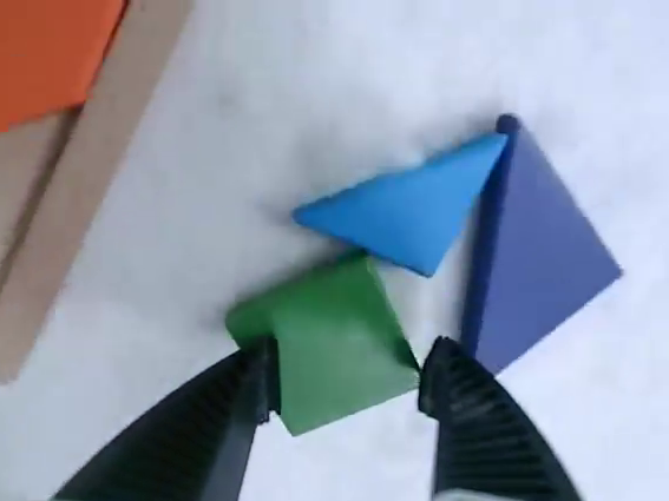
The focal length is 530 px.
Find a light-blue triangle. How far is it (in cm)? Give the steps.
Pixel: (404, 212)
Edge pixels: (398, 171), (436, 269)
Apparent size = √((436 − 398)² + (269 − 171)²) = 105 px
Actual size ≈ 2.3 cm
Distance = focal length × actual size / apparent size = 530 × 2.3 / 105 = 11.6 cm
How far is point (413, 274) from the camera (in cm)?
12.5
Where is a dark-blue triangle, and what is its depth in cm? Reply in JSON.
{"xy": [539, 252], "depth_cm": 11.9}
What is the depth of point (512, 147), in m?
0.11
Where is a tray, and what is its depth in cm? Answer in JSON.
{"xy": [80, 225], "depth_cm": 10.3}
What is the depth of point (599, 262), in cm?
12.1
